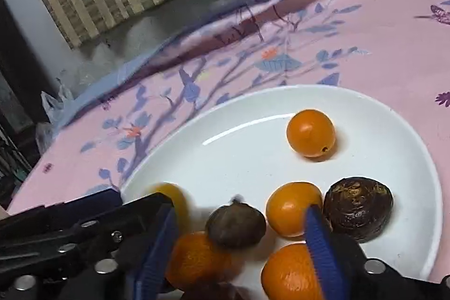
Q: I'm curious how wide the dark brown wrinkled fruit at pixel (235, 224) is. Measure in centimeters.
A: 3.5 centimeters
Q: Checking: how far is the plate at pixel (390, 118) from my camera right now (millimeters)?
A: 193 millimeters
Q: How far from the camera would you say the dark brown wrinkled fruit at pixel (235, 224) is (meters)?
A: 0.162 meters
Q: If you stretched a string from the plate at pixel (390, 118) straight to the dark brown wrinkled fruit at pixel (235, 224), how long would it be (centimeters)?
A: 13.4 centimeters
